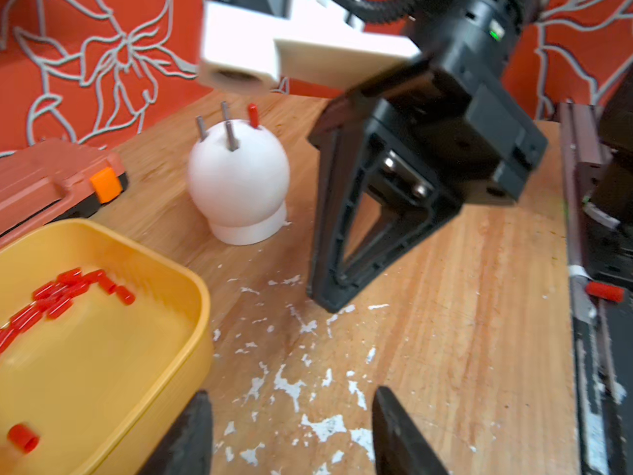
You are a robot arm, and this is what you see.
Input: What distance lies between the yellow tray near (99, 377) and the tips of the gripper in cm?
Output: 26 centimeters.
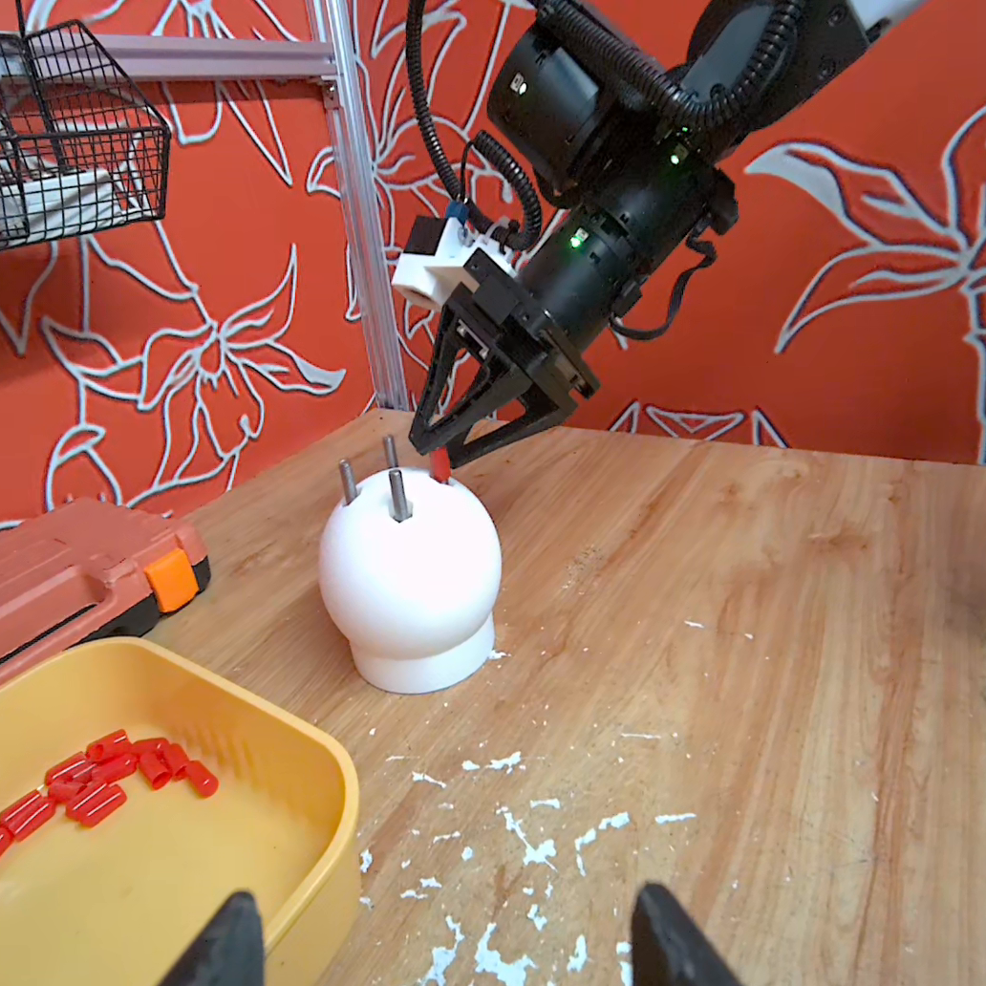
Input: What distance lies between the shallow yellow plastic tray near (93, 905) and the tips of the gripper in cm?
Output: 30 centimeters.
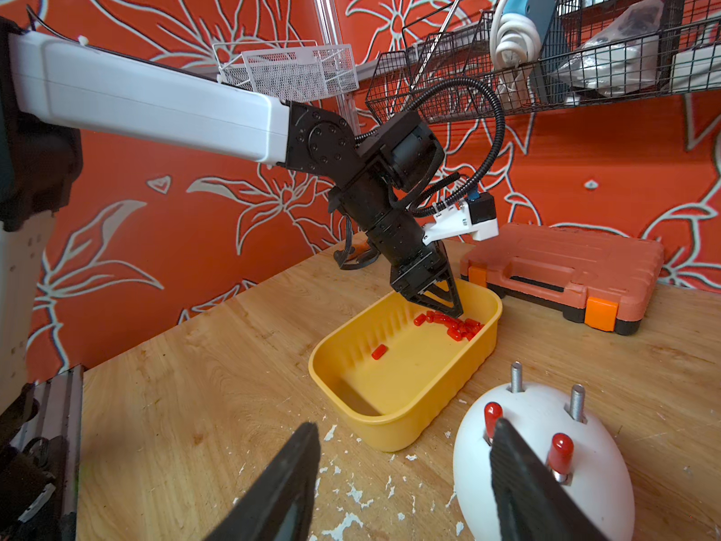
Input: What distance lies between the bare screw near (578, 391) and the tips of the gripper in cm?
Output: 15 centimeters.
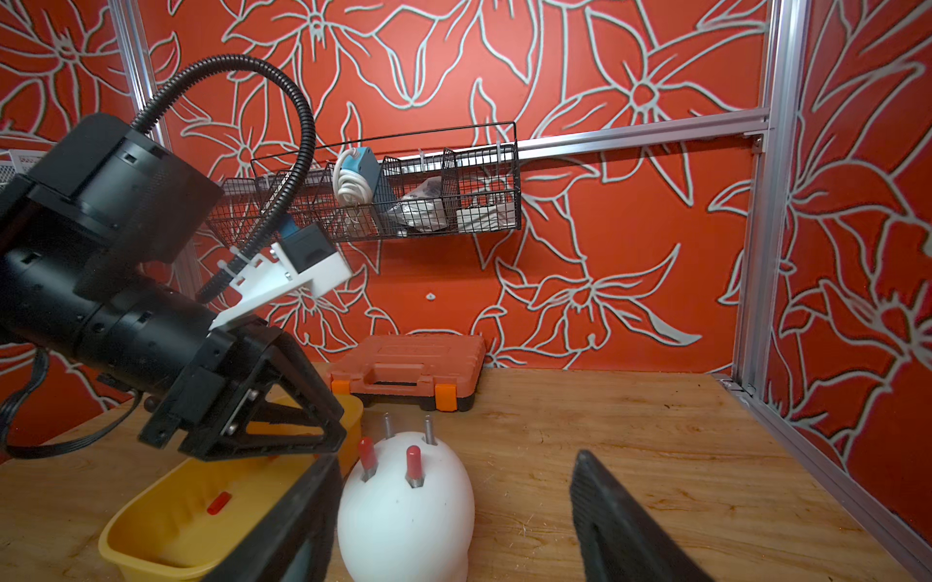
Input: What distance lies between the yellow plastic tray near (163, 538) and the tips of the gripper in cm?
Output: 44 centimeters.
